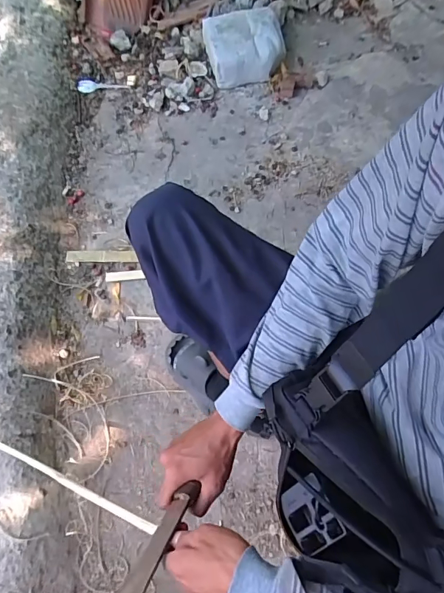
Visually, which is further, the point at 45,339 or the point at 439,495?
the point at 45,339

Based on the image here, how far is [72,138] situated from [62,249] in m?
0.37

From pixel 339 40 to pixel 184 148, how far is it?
2.235 ft

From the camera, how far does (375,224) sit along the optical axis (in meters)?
0.40

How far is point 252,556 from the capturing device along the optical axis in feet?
1.27

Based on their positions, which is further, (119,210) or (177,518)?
(119,210)

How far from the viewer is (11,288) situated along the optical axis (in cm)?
94.5

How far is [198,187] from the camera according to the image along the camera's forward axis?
116.3 cm

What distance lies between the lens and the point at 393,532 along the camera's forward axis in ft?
1.10

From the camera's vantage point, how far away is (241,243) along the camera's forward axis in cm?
57.2

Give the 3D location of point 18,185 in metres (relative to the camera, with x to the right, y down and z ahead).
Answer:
(-0.518, -0.281, 1.064)

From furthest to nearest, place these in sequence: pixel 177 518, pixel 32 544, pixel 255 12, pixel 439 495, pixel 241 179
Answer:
pixel 255 12, pixel 241 179, pixel 32 544, pixel 177 518, pixel 439 495

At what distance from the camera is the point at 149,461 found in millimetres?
873

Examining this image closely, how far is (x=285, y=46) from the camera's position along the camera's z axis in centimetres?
134.2

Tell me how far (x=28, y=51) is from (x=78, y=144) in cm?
34.7

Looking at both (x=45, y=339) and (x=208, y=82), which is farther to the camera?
(x=208, y=82)

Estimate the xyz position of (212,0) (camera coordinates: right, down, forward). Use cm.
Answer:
(-3.4, -99.9, 141.9)

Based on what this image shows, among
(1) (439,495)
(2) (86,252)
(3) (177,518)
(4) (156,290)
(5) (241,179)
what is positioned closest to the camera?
(1) (439,495)

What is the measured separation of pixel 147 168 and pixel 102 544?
3.064 feet

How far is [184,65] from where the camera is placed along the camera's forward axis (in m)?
1.32

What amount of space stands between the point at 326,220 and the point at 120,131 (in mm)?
960

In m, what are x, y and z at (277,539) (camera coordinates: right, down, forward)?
(0.108, 0.472, 0.798)

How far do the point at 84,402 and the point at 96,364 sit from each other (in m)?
0.09
